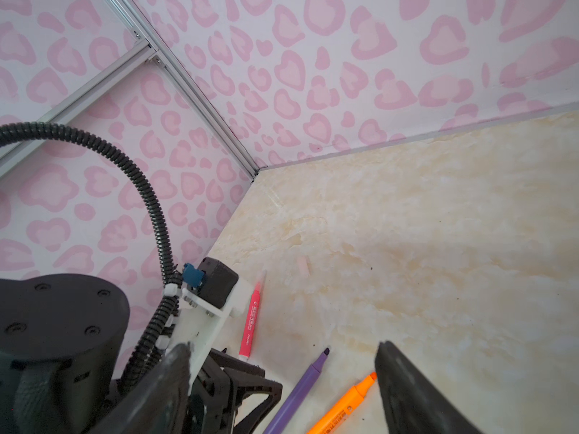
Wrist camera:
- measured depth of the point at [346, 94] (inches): 19.2
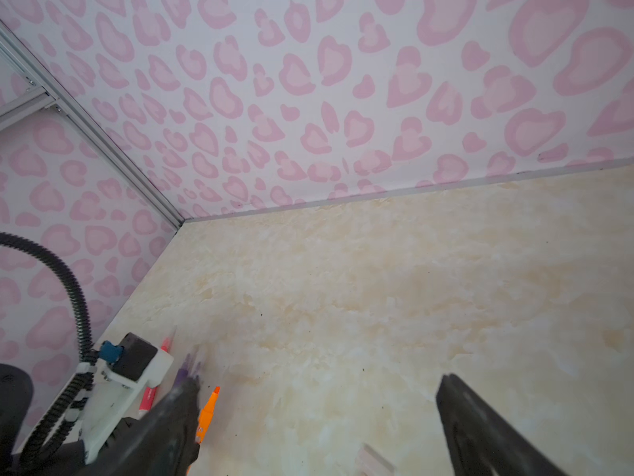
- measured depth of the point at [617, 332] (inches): 10.4
